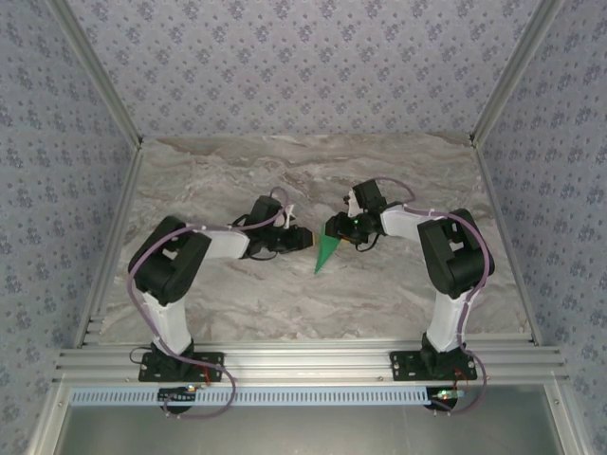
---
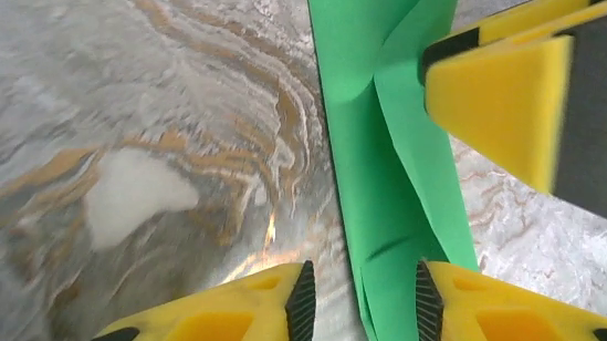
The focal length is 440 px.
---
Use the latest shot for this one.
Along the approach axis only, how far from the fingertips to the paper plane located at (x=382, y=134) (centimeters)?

5.5 cm

